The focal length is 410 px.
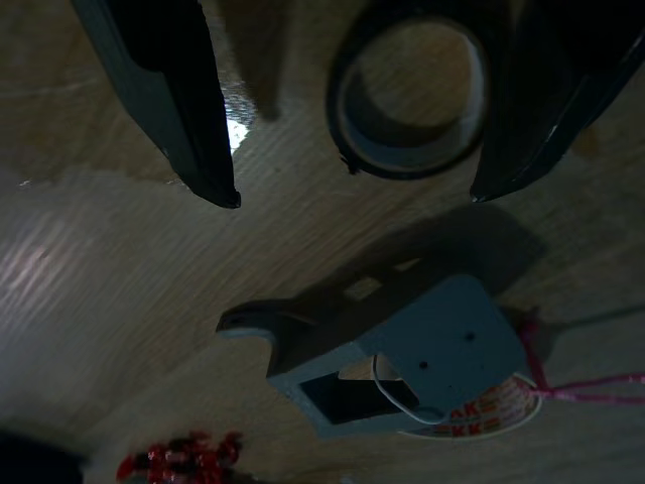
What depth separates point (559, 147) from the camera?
79 millimetres

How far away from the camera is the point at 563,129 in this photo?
7.5 cm

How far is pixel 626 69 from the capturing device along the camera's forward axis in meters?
0.065

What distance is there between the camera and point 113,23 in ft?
0.197

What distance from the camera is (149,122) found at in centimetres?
7.3

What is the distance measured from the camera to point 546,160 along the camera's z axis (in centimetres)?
8.3

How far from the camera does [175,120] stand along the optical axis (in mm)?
72
